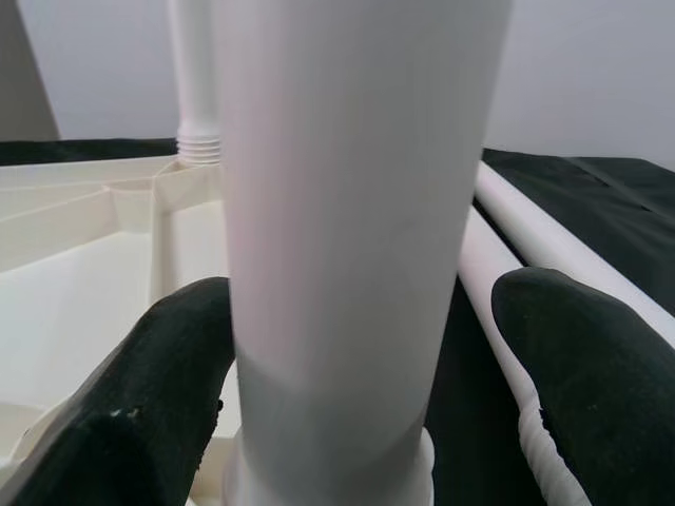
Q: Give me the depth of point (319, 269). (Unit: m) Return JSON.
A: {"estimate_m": 0.058}
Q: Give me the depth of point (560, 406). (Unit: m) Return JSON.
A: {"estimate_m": 0.072}
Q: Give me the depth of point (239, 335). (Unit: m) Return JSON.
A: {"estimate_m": 0.072}
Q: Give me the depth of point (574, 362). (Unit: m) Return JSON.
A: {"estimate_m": 0.071}
